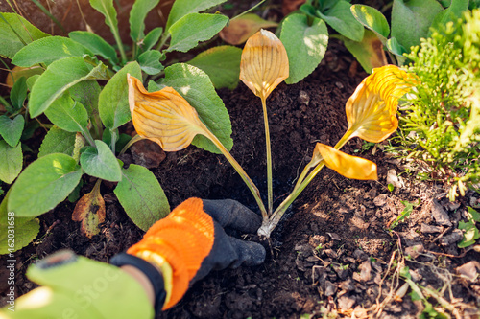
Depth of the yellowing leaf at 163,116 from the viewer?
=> ~53.5 centimeters.
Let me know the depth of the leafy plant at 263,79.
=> ~58.1 centimeters.
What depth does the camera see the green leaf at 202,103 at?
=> ~58.0 centimeters.
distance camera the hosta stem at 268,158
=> ~57.2 centimeters.
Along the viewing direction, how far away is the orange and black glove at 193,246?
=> ~46.3 centimeters.
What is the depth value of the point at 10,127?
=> ~58.5 centimeters.
